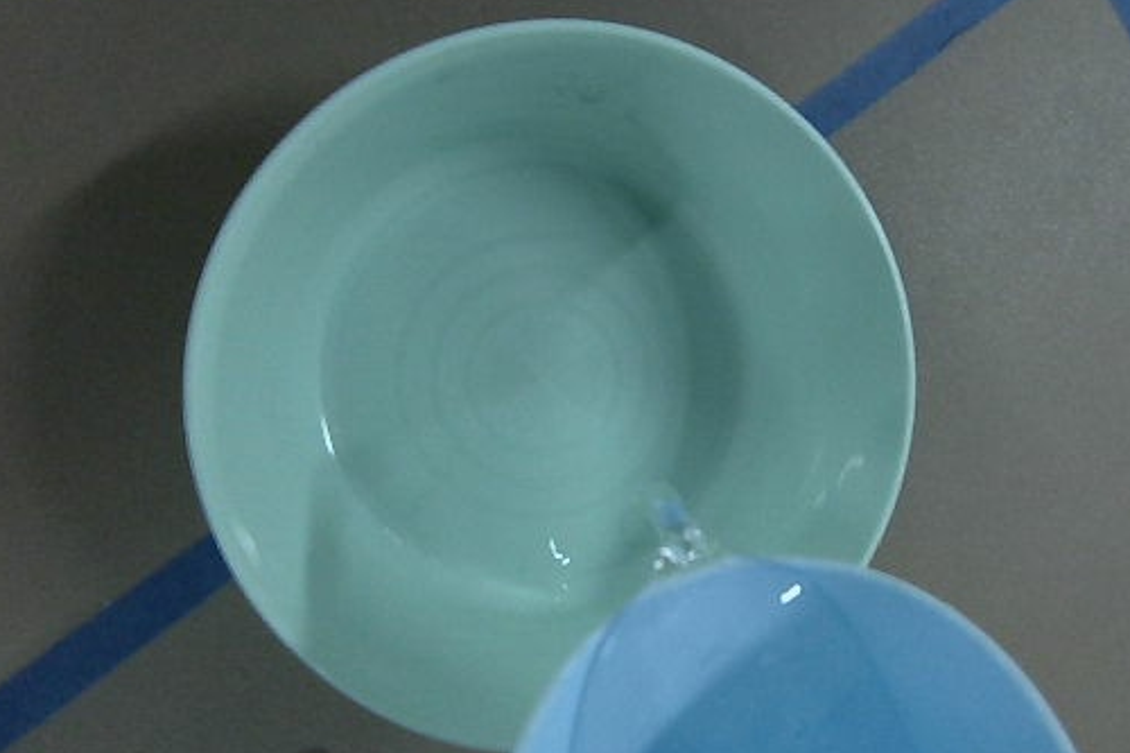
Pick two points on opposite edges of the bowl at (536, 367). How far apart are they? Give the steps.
Real size ~ 11.9 cm
Edge pixels: (210, 530), (861, 190)
Size in pixels = sqrt((861 - 210)**2 + (530 - 190)**2) = 734 px
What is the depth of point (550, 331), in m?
0.209
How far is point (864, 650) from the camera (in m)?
0.172
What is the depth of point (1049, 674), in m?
0.256
